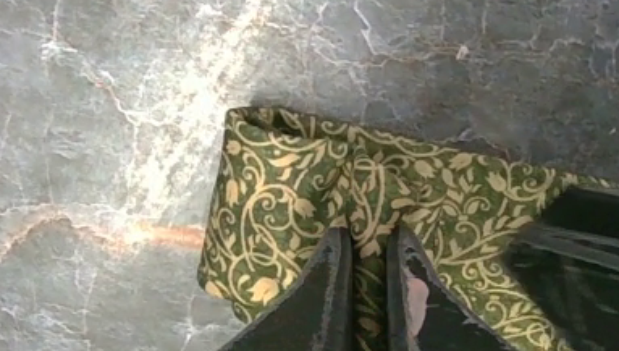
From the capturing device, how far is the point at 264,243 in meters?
0.162

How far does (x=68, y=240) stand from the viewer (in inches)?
7.29

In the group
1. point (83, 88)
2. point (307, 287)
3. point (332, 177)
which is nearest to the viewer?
point (307, 287)

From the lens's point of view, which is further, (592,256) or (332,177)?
(332,177)

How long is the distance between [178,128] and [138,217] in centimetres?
2.5

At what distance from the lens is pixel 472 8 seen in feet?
0.545

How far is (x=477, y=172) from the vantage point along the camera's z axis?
16.1cm

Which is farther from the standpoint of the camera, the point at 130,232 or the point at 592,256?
the point at 130,232

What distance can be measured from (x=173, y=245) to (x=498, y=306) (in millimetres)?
83

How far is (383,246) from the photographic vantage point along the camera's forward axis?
14.6cm

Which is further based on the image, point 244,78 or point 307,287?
point 244,78

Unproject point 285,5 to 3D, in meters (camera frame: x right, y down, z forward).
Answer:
(-0.006, -0.041, 0.169)

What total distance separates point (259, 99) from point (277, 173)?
0.086 ft

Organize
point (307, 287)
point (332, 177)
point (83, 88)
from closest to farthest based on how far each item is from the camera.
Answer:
point (307, 287) < point (332, 177) < point (83, 88)

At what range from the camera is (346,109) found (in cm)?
17.3

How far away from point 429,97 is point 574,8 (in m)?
0.042

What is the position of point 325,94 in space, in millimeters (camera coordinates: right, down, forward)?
(4, -20, 173)

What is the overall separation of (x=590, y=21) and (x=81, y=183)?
0.436 ft

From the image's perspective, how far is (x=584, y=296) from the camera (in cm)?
12.8

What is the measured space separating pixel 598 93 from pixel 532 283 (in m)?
0.058

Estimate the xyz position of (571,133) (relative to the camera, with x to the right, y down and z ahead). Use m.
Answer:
(0.066, -0.011, 0.170)

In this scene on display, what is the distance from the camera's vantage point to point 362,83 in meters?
0.172

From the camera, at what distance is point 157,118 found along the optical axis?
0.177 meters
